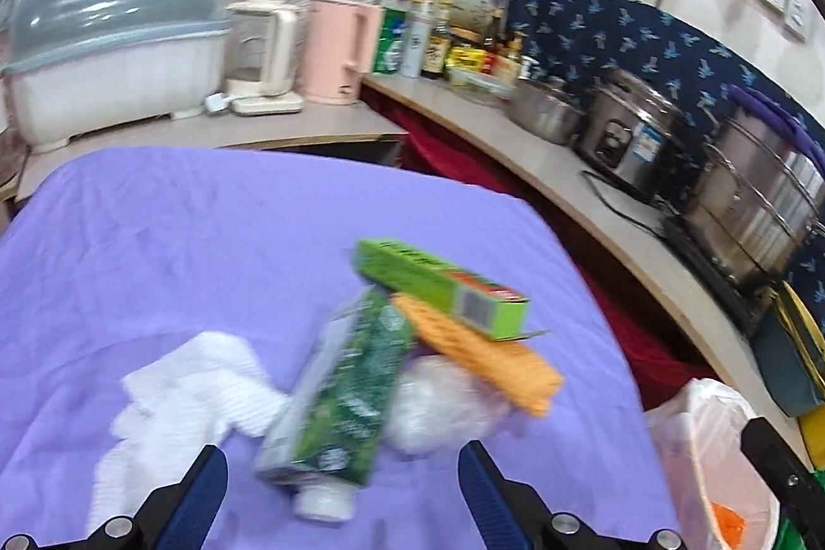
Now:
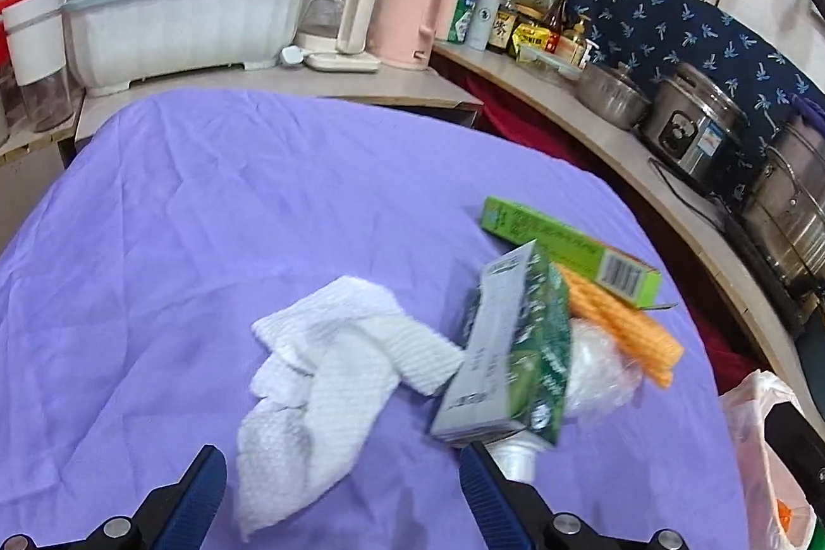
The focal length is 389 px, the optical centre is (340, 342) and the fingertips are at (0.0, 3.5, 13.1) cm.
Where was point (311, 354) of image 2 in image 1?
[154, 404]
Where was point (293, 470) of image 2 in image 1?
[129, 497]
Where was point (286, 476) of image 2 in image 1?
[123, 502]
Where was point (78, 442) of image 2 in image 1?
[1, 471]
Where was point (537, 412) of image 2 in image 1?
[326, 456]
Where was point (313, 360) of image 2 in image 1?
[154, 409]
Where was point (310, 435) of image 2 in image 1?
[143, 470]
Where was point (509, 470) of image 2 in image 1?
[316, 506]
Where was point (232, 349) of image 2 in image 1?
[108, 399]
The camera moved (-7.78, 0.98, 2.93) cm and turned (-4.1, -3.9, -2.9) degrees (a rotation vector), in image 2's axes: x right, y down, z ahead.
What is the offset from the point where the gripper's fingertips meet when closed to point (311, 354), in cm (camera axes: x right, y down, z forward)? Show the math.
Same point in image 1: (154, 404)
Lens distortion: too large to triangulate
Depth by eye ≈ 18.3 cm
Right of the camera = (x − centre x) × depth / focal length = (311 − 340) × 18.3 / 389 = -1.4 cm
Down from the camera = (y − centre y) × depth / focal length = (354 − 342) × 18.3 / 389 = 0.6 cm
Offset = (right, down, depth) − fingertips = (-1.4, 0.6, 18.3) − (0.0, 3.5, 13.1) = (-1.4, -2.9, 5.2) cm
Between the fingers? no
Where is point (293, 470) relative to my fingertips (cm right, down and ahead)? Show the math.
Same point in image 1: (129, 497)
Lens distortion: too large to triangulate
Depth by eye ≈ 14.1 cm
Right of the camera ≈ -1.8 cm
Down from the camera ≈ 4.8 cm
Offset = (right, down, depth) − fingertips = (-1.8, 4.8, 14.1) − (0.0, 3.5, 13.1) = (-1.8, 1.3, 1.0) cm
Between the fingers? maybe
